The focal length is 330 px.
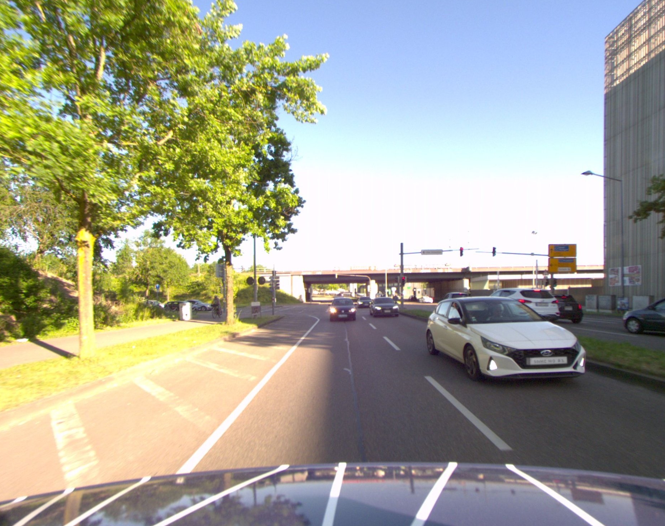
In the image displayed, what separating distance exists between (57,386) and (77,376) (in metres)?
0.61

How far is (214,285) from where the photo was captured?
233 feet

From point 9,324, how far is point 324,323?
45.2ft

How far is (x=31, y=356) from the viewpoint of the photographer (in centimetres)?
917

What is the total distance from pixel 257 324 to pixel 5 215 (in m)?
16.3

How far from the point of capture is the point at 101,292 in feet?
77.1

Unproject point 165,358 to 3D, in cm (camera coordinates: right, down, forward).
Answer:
(-454, 261, 880)

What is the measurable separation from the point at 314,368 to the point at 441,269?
65688 mm

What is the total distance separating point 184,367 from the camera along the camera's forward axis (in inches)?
325

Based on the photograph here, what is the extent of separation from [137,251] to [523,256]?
132ft

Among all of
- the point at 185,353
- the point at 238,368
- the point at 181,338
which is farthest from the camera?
the point at 181,338

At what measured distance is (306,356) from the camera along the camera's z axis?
9088 mm

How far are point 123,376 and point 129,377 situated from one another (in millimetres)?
121

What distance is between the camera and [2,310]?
1314cm

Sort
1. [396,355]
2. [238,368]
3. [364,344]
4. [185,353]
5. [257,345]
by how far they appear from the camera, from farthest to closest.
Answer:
[257,345] > [364,344] > [185,353] > [396,355] > [238,368]

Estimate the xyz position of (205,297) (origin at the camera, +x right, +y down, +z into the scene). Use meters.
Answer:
(-25.55, 7.22, 66.71)

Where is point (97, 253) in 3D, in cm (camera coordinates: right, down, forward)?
(-1615, -55, 2328)

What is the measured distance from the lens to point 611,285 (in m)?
31.5

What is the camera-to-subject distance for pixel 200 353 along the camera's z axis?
1019cm

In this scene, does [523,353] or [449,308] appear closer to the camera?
[523,353]

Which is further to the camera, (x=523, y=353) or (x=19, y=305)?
(x=19, y=305)

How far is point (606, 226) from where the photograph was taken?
32.6m

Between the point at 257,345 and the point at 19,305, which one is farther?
the point at 19,305
